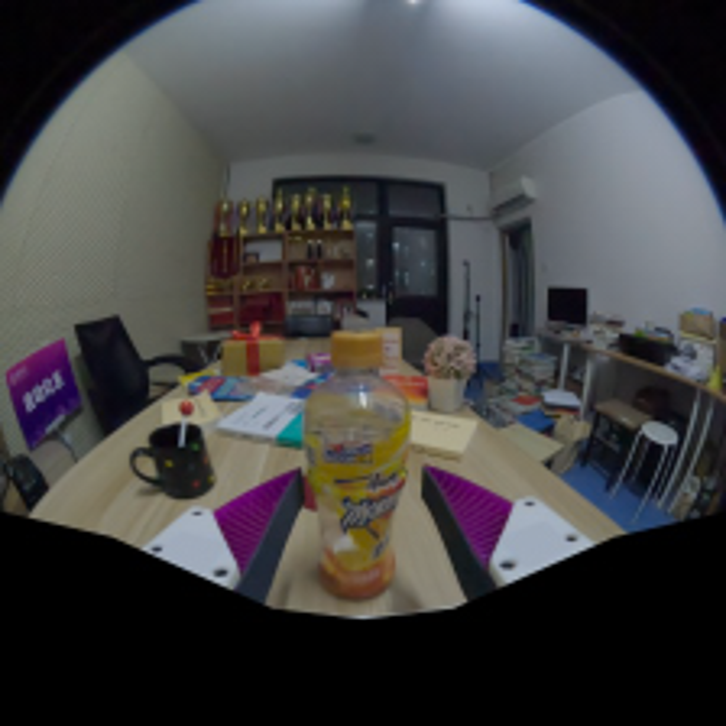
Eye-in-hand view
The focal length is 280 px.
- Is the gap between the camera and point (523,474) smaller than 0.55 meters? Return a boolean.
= True
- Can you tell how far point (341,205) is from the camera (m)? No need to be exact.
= 3.14
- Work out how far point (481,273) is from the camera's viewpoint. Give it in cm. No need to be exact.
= 375
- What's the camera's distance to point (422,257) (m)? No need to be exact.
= 3.62
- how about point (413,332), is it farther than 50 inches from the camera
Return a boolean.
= True
